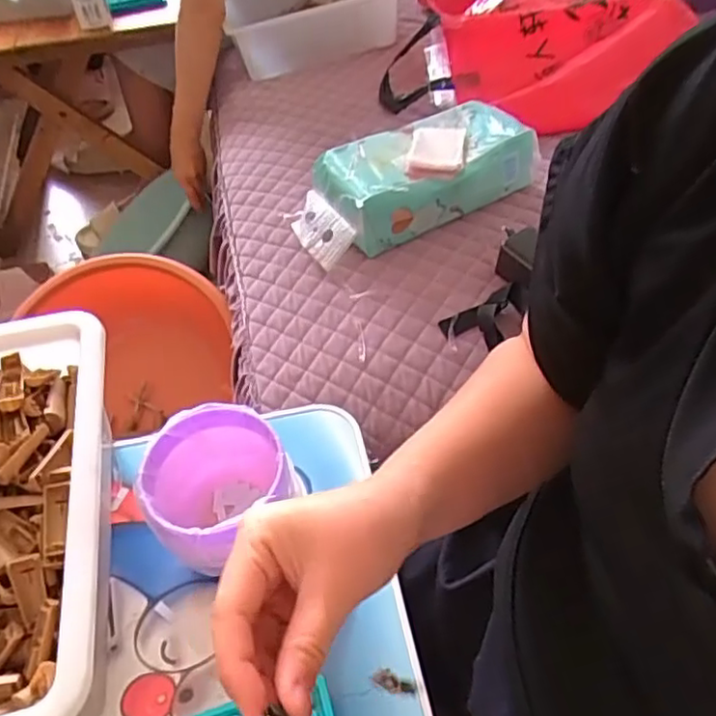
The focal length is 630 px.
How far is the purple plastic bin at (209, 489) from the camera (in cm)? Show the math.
Endpoints: (156, 537), (270, 425)
Real size ~ 12.8 cm
Apparent size = sqrt((270 - 156)**2 + (537 - 425)**2) = 160 px
Depth = focal length * real size / apparent size = 630 * 12.8 / 160 = 50.4 cm
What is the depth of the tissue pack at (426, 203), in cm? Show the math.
Endpoints: (335, 212), (525, 125)
Real size ~ 28.6 cm
Apparent size = sqrt((525 - 335)**2 + (212 - 125)**2) = 209 px
Depth = focal length * real size / apparent size = 630 * 28.6 / 209 = 86.2 cm
